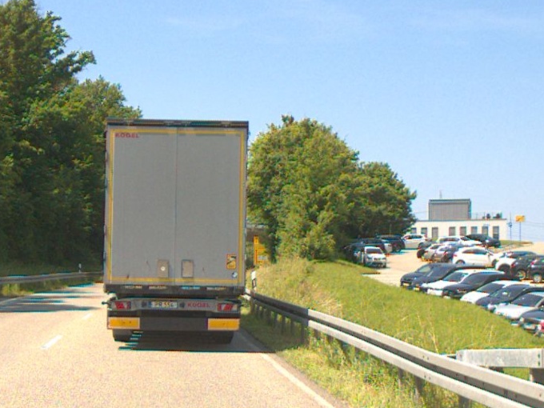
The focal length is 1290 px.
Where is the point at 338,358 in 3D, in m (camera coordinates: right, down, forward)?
(1.02, 2.27, 19.97)

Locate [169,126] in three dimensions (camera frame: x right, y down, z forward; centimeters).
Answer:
(-179, -129, 2243)

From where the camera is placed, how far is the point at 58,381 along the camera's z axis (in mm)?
16693

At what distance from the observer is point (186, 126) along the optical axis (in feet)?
73.7

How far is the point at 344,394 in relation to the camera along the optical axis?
15.7 meters

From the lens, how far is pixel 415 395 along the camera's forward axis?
14.4 m

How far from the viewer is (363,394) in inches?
605

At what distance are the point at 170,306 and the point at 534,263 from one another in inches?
2371

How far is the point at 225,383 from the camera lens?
1706 centimetres

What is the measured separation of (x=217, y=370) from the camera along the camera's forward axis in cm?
1915

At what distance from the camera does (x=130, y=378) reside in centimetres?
1742

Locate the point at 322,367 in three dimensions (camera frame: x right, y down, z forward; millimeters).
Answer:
(743, 2349, 19502)

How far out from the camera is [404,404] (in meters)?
14.3
